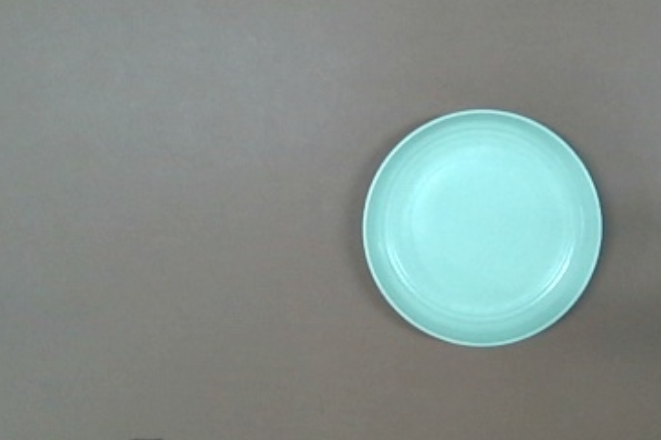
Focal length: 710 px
### Is the green plate's width under 130 millimetres?
No.

### How far away does the green plate sit from the point where this was shot? A rough figure will do. Tell me briefly.
The green plate appears at a camera distance of 611 millimetres.

